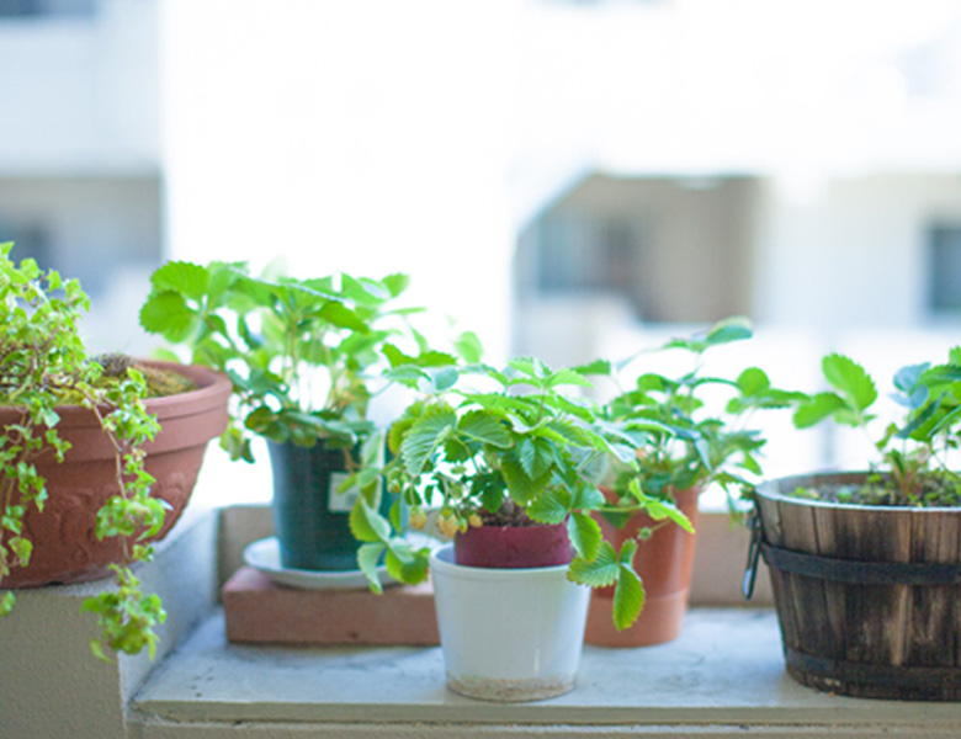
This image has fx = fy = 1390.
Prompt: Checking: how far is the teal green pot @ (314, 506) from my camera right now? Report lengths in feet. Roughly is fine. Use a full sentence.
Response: The distance between the lens and the teal green pot @ (314, 506) is 4 feet.

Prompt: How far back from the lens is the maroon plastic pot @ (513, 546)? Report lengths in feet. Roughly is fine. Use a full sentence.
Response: From the lens, the maroon plastic pot @ (513, 546) is about 4 feet away.

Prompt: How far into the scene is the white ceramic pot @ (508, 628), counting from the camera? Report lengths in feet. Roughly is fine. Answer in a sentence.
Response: The camera's distance to the white ceramic pot @ (508, 628) comes out to 4 feet.

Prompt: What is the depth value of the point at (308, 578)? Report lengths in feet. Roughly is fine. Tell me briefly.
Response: The scene depth at the point at (308, 578) is 4 feet.

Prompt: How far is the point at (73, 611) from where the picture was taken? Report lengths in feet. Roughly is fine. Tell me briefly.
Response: The depth of the point at (73, 611) is 4 feet.

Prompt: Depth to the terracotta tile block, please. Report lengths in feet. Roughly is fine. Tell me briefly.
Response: The terracotta tile block sits 4 feet from the camera.

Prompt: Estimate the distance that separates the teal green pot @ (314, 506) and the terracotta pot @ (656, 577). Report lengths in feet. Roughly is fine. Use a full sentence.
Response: A straight line from the teal green pot @ (314, 506) to the terracotta pot @ (656, 577) would be 1 foot long.

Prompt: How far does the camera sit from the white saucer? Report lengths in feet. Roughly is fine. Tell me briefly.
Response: The depth of the white saucer is 4 feet.

